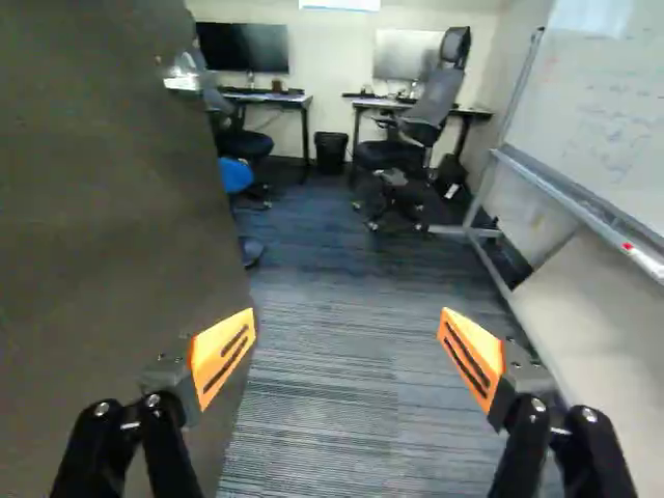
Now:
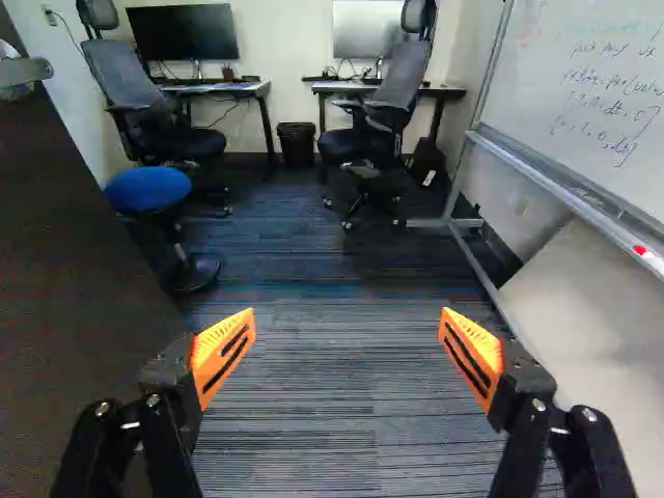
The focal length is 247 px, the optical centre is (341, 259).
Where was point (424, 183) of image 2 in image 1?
[447, 195]
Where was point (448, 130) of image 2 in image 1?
[472, 148]
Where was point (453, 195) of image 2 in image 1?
[474, 207]
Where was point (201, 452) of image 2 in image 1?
[250, 394]
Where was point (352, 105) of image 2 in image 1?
[387, 120]
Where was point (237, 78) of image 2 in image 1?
[284, 90]
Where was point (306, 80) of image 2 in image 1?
[346, 96]
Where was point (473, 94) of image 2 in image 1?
[499, 118]
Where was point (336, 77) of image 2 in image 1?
[373, 94]
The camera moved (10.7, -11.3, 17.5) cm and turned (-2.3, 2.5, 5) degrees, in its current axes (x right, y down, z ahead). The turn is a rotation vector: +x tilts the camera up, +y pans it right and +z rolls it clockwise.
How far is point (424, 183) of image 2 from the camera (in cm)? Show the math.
Same point in image 1: (447, 195)
Lens distortion: small
With the camera's turn undone = (447, 195) rotated by (2.3, -2.5, -5) degrees = (429, 177)
Disparity in y = 177 - 183 = -6 px, too small to triangulate
Depth ≈ 227.9 cm
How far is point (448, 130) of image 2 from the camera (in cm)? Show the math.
Same point in image 1: (472, 148)
Lens distortion: small
With the camera's turn undone = (472, 148) rotated by (2.3, -2.5, -5) degrees = (450, 128)
Disparity in x = 450 - 448 = 2 px, too small to triangulate
Depth ≈ 229.6 cm
